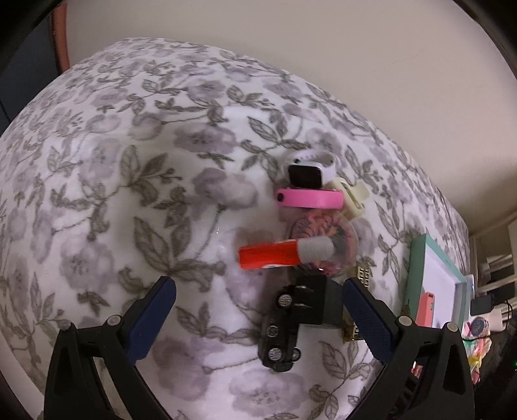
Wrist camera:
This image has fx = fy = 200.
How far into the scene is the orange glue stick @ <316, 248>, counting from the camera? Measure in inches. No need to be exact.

approximately 5 in

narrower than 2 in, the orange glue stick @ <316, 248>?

yes

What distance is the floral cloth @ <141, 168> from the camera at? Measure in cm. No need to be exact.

approximately 18 cm

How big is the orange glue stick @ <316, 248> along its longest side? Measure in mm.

approximately 74 mm

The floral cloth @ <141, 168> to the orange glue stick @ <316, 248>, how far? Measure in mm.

approximately 185 mm

